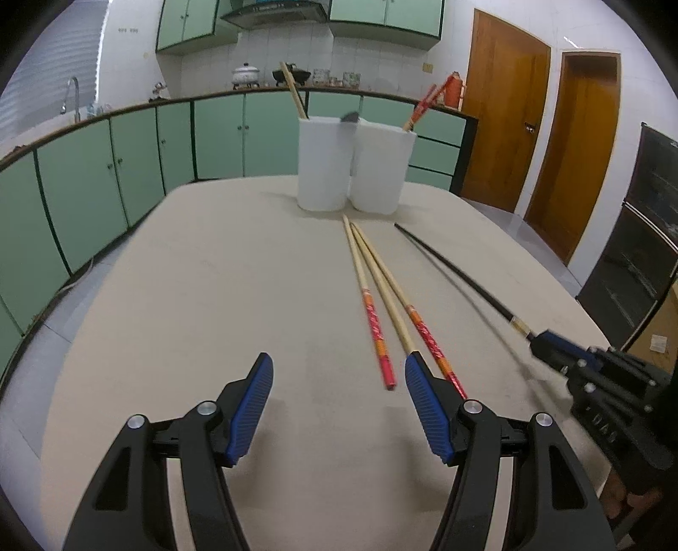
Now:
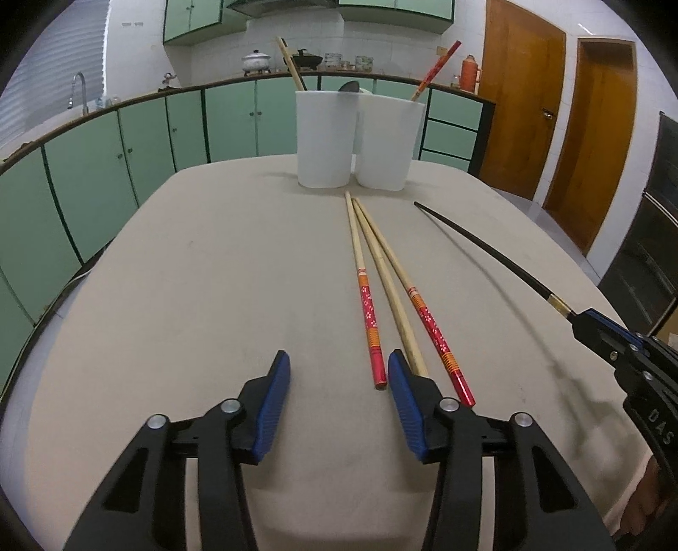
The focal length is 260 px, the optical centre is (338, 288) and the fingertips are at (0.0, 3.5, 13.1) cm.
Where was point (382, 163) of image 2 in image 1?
[376, 188]
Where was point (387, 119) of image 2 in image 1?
[383, 148]
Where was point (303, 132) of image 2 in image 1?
[304, 158]
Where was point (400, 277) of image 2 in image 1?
[398, 296]
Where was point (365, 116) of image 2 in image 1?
[362, 144]
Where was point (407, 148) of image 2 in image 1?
[400, 173]
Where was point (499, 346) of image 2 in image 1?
[485, 355]
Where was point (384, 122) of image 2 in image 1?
[380, 151]
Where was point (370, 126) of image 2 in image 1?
[367, 153]
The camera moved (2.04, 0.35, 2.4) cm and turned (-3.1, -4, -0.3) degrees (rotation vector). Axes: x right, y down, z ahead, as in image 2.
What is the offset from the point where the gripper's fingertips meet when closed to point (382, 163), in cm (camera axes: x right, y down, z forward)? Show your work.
In image 1: (376, 188)
Lens distortion: too large to triangulate
Estimated depth ≈ 28.8 cm
Right of the camera ≈ 5.4 cm
Down from the camera ≈ -15.3 cm
From the fingertips = (right, down, depth) - fingertips = (5.4, -15.3, 28.8) - (0.0, 3.5, 13.1) = (5.4, -18.8, 15.7) cm
Would closing now pinch that exact spot? no
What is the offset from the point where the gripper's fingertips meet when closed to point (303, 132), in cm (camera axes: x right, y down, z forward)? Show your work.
In image 1: (304, 158)
Lens distortion: too large to triangulate
Estimated depth ≈ 25.6 cm
Right of the camera ≈ -4.1 cm
Down from the camera ≈ -17.8 cm
From the fingertips = (right, down, depth) - fingertips = (-4.1, -17.8, 25.6) - (0.0, 3.5, 13.1) = (-4.1, -21.3, 12.5) cm
Would closing now pinch that exact spot? no
